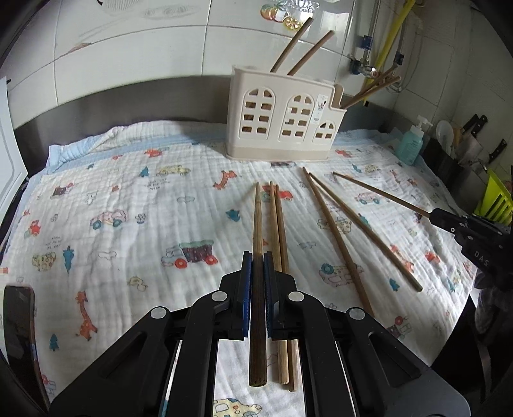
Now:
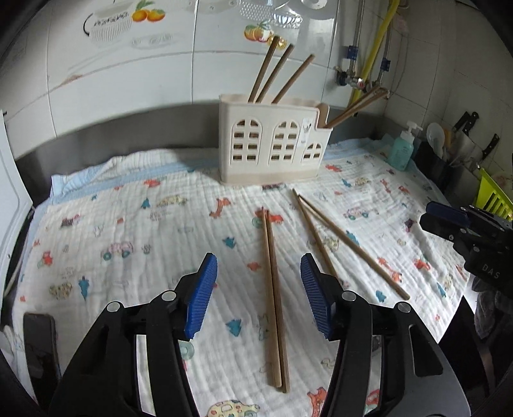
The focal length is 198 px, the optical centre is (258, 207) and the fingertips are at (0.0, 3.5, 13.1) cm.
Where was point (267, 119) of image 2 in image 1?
[282, 90]
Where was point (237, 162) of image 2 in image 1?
[246, 134]
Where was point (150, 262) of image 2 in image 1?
[143, 233]
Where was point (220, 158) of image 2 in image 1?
[228, 130]
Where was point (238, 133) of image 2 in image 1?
[250, 103]
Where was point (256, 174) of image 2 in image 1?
[265, 149]
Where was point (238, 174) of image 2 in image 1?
[245, 147]
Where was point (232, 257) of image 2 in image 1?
[236, 231]
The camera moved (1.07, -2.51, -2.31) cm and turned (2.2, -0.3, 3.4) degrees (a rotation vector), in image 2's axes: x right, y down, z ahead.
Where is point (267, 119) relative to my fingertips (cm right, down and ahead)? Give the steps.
Same point in image 1: (282, 90)
Lens distortion: too large to triangulate
Depth ≈ 26.4 cm
Right of the camera ≈ 1.3 cm
Down from the camera ≈ -12.7 cm
Offset = (right, down, depth) - fingertips = (1.3, -12.7, 26.4) - (0.0, 3.5, 13.1) = (1.3, -16.2, 13.3) cm
Between the fingers? no
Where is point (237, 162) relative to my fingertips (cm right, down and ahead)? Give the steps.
Same point in image 1: (246, 134)
Lens distortion: too large to triangulate
Depth ≈ 30.9 cm
Right of the camera ≈ -3.5 cm
Down from the camera ≈ -7.1 cm
Offset = (right, down, depth) - fingertips = (-3.5, -7.1, 30.9) - (0.0, 3.5, 13.1) = (-3.5, -10.6, 17.8) cm
Between the fingers? no
